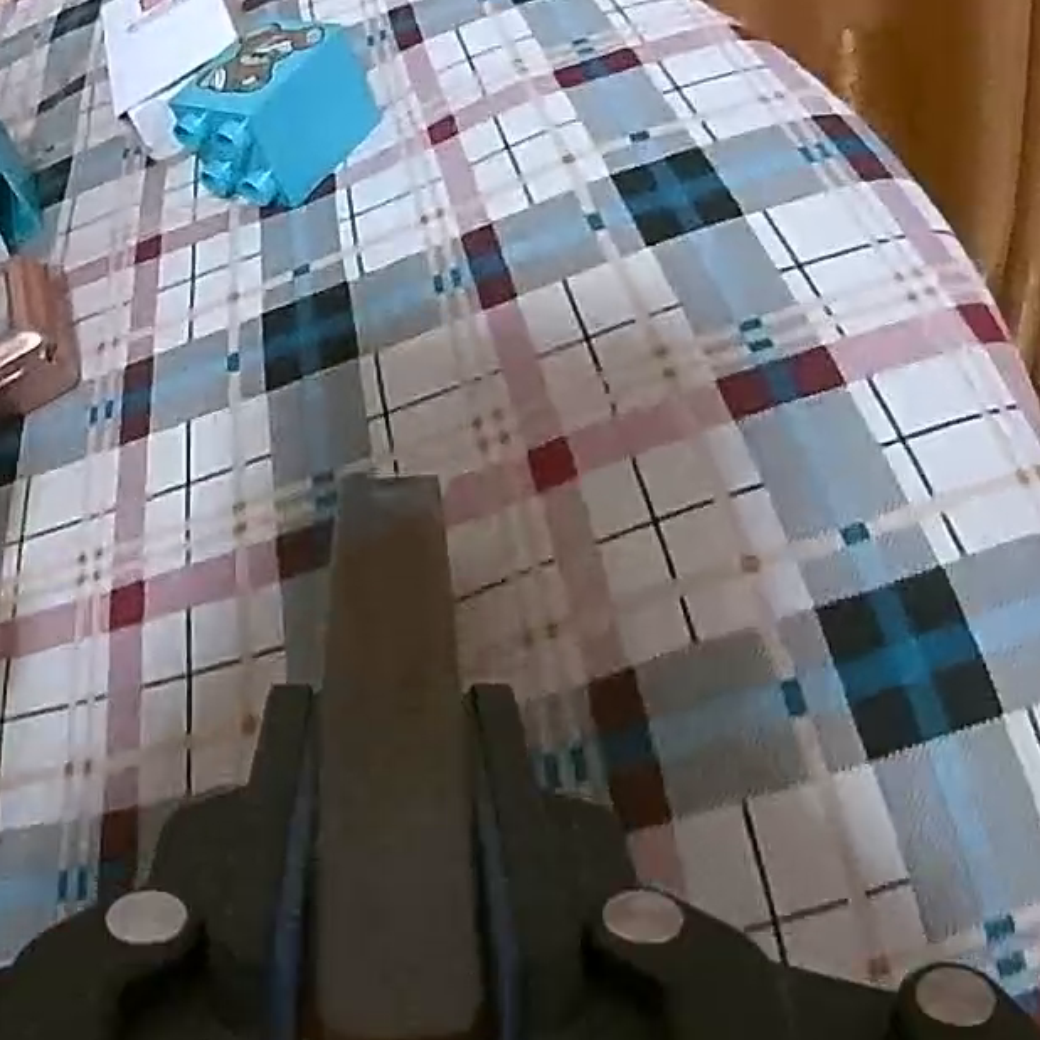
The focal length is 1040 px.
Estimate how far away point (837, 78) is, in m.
0.638
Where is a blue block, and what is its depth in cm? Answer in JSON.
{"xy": [278, 113], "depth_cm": 23.9}
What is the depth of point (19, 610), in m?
0.198
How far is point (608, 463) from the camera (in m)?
0.169
